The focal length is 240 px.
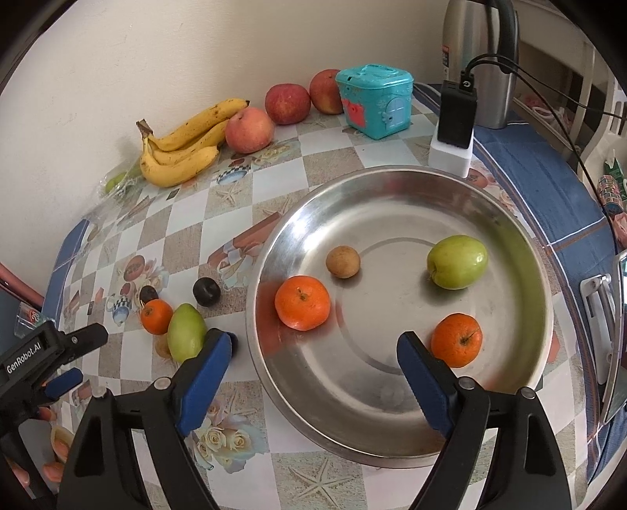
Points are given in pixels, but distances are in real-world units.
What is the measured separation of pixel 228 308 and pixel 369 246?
5.44 inches

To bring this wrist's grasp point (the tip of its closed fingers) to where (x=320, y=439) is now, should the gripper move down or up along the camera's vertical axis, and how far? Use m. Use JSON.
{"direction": "down", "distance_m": 0.062}

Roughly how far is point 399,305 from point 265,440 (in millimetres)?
149

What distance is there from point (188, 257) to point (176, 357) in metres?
0.123

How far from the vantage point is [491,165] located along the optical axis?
214 millimetres

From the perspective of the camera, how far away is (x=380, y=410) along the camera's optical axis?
14.2 cm

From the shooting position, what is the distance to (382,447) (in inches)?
4.37

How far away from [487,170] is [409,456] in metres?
0.296

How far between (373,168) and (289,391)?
0.192m

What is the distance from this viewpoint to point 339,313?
0.183 m

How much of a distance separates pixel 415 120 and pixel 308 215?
24.3cm

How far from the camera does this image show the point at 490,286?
0.159 m

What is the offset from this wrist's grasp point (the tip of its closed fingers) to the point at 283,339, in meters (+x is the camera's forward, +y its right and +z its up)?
(0.043, -0.022, -0.015)

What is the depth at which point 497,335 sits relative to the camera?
0.462ft

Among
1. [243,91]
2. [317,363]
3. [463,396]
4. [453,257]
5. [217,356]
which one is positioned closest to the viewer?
[463,396]

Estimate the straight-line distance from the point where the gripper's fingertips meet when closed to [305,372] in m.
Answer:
0.050

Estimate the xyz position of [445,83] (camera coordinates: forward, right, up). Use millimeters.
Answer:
(157, 133, 186)

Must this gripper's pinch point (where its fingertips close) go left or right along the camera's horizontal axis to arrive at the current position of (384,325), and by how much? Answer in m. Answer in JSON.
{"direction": "right", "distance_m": 0.053}

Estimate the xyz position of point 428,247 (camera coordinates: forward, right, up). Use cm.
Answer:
(19.0, 10.1, 2.0)

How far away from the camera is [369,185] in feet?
0.669

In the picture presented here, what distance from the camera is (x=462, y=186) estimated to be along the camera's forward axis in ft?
0.571

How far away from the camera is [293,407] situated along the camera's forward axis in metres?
0.130

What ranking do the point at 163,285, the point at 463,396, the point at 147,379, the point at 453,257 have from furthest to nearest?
1. the point at 163,285
2. the point at 147,379
3. the point at 453,257
4. the point at 463,396

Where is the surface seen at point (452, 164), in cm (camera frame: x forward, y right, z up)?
(21.1, 15.2, 11.4)

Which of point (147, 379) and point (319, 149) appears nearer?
point (147, 379)

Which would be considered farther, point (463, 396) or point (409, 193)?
point (409, 193)

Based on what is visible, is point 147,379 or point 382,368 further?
point 147,379
